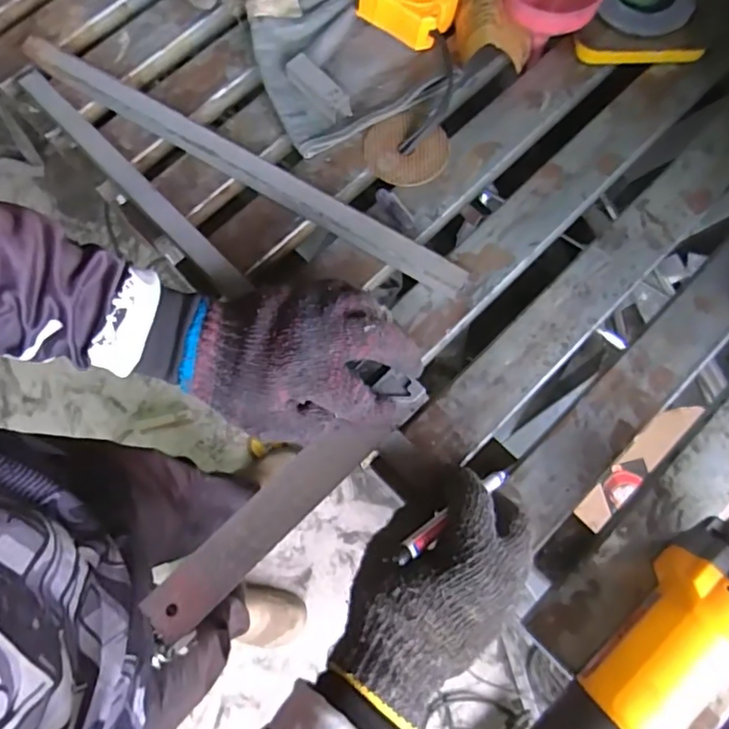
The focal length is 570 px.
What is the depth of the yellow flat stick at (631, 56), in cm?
51.3
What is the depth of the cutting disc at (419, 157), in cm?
50.1
